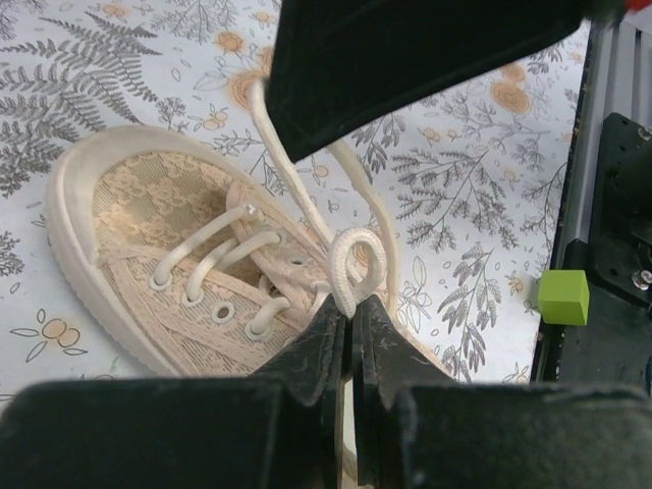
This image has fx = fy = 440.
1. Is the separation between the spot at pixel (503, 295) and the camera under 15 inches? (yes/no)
Yes.
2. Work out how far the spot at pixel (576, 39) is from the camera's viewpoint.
18.4 inches.
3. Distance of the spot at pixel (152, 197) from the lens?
8.1 inches.
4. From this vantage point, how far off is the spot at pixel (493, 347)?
9.8 inches.
